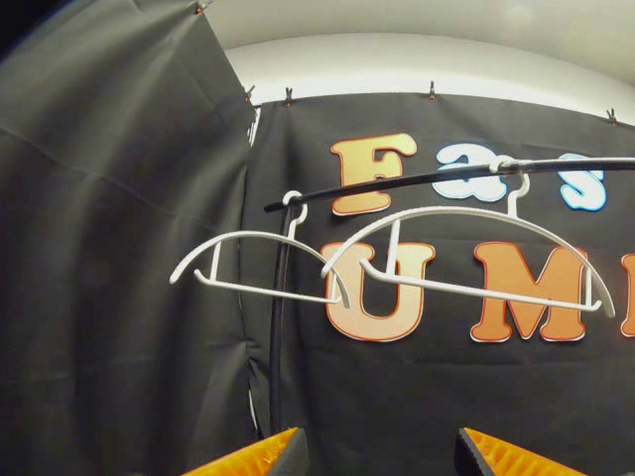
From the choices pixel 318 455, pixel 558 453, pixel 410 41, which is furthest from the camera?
pixel 410 41

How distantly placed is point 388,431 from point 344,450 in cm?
16.2

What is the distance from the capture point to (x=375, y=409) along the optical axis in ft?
2.426

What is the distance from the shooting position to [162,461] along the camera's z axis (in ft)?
1.535

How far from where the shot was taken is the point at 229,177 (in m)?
0.994

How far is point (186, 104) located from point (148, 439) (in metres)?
0.887

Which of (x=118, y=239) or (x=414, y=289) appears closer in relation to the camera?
(x=118, y=239)

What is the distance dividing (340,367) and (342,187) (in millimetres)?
591

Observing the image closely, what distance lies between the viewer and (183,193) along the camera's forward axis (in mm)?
772

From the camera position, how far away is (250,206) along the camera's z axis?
102.1 centimetres

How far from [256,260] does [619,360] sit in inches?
45.05

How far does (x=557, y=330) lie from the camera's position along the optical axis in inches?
24.71

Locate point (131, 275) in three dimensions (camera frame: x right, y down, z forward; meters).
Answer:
(-0.389, 0.068, 0.571)

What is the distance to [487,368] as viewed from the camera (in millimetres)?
673

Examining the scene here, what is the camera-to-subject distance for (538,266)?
2.300 feet

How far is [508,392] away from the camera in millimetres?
629

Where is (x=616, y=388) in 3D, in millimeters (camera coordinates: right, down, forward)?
(831, 465, 494)

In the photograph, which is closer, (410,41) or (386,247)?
(386,247)

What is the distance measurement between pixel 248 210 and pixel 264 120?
0.455 m

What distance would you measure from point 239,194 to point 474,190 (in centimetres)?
73.4

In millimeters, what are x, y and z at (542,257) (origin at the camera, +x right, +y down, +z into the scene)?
(605, 42, 706)

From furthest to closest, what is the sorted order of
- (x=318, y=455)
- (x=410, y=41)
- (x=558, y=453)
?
1. (x=410, y=41)
2. (x=318, y=455)
3. (x=558, y=453)
